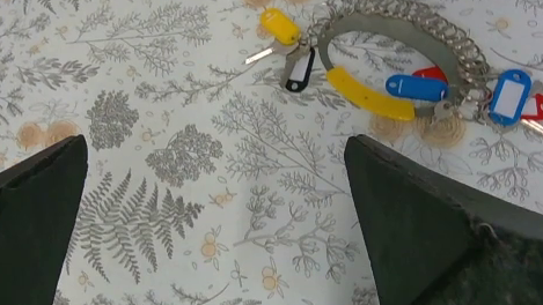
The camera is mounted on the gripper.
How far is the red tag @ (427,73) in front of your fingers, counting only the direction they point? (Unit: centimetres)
17 cm ahead.
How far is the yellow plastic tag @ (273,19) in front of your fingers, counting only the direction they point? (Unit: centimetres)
25 cm ahead.
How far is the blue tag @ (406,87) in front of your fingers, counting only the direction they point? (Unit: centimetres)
16 cm ahead.
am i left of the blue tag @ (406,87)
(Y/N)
Y
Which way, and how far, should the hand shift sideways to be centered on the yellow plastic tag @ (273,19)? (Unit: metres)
0.05 m right, roughly.
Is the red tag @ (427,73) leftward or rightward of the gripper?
For the red tag @ (427,73), it's right.
